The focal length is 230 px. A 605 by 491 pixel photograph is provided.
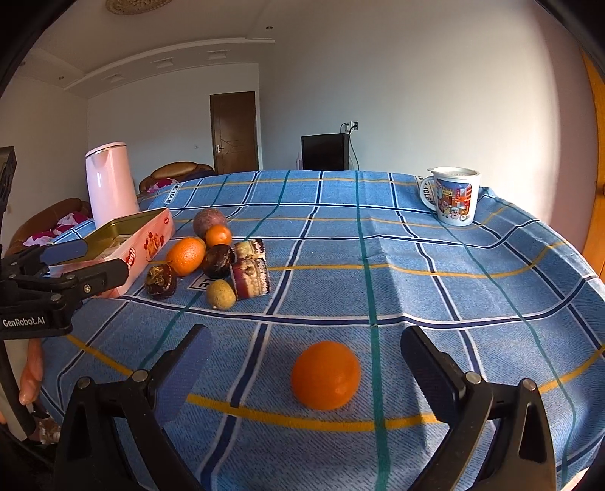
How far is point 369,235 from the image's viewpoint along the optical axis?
0.305m

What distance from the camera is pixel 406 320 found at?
0.522 feet

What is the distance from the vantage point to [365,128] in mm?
1499

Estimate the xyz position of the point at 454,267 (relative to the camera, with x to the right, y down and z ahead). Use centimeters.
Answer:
(17.1, 0.8, 22.7)

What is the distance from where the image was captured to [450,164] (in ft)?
3.237

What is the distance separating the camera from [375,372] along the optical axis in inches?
4.87

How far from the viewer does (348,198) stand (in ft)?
1.473

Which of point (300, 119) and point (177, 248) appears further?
point (300, 119)

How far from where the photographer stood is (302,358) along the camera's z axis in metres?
0.107

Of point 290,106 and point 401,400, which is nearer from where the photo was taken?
point 401,400

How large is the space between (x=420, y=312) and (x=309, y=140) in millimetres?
2141

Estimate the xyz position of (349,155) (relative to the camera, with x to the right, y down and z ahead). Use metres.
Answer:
(0.326, -0.767, 1.567)

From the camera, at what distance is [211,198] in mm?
497

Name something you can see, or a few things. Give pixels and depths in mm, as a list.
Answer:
- lone orange (326, 374): 98 mm
- blue checked tablecloth (416, 245): 278 mm

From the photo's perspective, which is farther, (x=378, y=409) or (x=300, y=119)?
(x=300, y=119)

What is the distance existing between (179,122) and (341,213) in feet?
14.403

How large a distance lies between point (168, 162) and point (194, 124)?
33.49 inches

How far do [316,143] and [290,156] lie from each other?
1.178 meters
